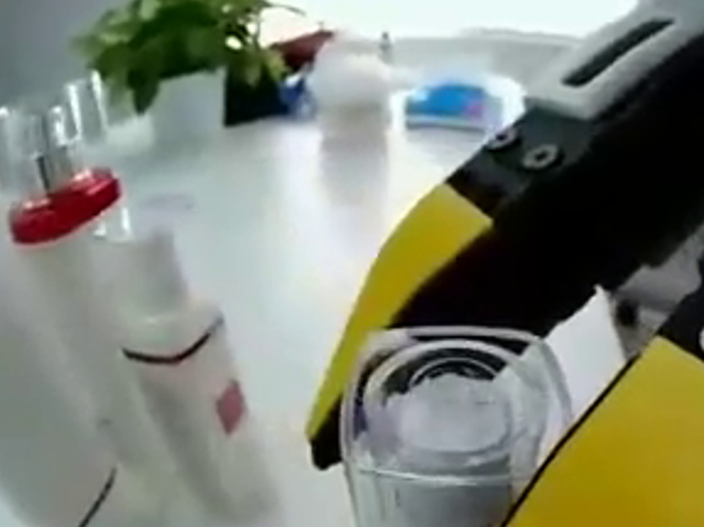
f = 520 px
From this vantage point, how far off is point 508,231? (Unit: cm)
About 7.4 centimeters.
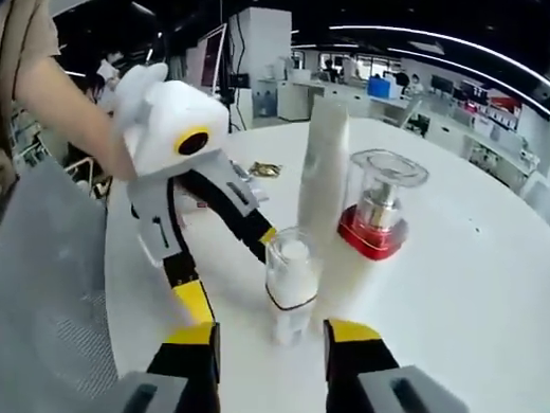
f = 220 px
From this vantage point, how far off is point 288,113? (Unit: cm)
About 364.6 centimeters.
